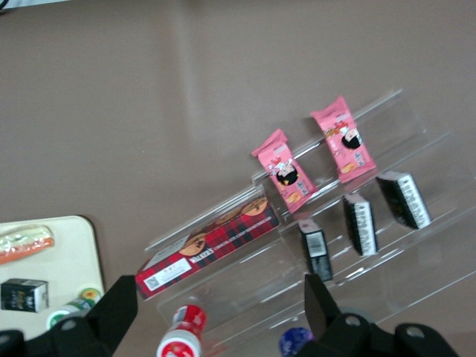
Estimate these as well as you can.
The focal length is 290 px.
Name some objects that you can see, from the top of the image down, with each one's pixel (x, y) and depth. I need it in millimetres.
pink snack packet: [275, 156]; 441 mm
pink snack packet: [352, 157]; 437 mm
small black box: [404, 199]; 364 mm
small black box: [359, 219]; 369 mm
red plaid cookie box: [248, 222]; 409 mm
small black box: [314, 247]; 376 mm
white tray: [71, 265]; 551 mm
small black box: [17, 294]; 532 mm
clear acrylic display rack: [250, 297]; 529 mm
red and white bottle: [183, 339]; 373 mm
blue can: [291, 343]; 359 mm

